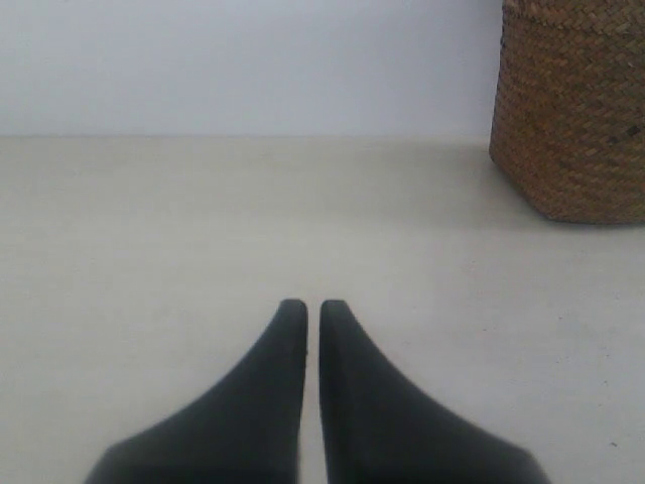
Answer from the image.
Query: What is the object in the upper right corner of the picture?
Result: It is a brown woven basket, only part of which is visible.
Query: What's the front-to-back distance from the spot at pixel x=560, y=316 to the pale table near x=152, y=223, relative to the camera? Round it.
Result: The distance from the camera to the pale table near x=152, y=223 exceeds that to the spot at pixel x=560, y=316 by 11 centimeters.
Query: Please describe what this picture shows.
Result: The picture shows a mostly bare, pale surface in front of a light wall, with a brown woven basket partly in view at the upper right and two dark gripper fingers at the bottom.
